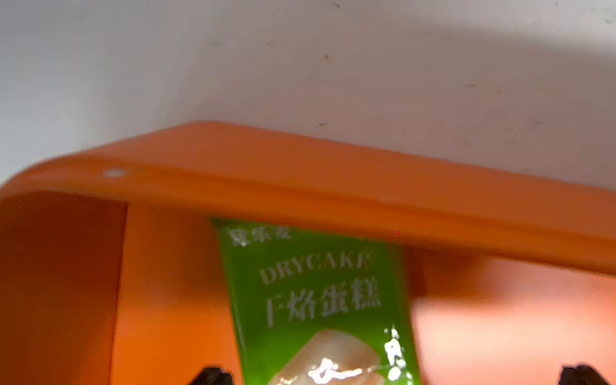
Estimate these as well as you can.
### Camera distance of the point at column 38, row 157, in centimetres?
14.2

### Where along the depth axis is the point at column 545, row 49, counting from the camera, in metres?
0.108

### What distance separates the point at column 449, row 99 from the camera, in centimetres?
11.6

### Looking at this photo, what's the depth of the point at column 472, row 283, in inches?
4.9

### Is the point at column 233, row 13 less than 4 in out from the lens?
No

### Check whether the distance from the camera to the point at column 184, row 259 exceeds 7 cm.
Yes

